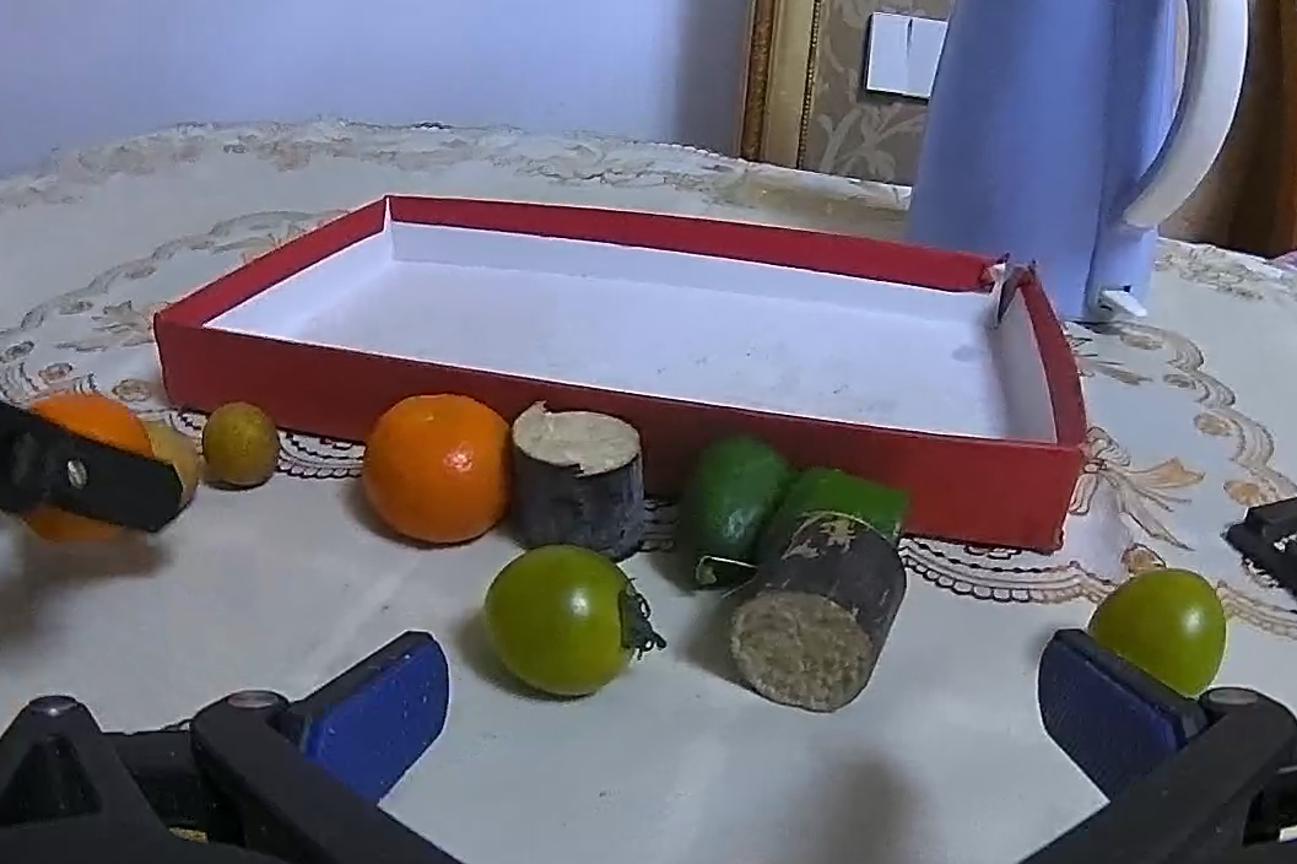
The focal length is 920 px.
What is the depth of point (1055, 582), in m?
0.246
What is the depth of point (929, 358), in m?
0.369
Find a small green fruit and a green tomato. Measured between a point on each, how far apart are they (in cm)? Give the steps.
Small green fruit: at (1158, 630), depth ≈ 19.0 cm
Green tomato: at (561, 617), depth ≈ 18.4 cm
Offset across the image ≈ 13.2 cm
Depth offset = 19.0 - 18.4 = 0.6 cm
Total distance = sqrt(offset across the image^2 + depth offset^2) = sqrt(13.2^2 + 0.6^2) = 13.2 cm
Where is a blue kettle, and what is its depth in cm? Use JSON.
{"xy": [1052, 96], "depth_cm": 41.7}
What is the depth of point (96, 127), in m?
1.066
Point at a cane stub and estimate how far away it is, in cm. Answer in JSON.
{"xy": [819, 611], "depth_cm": 18.8}
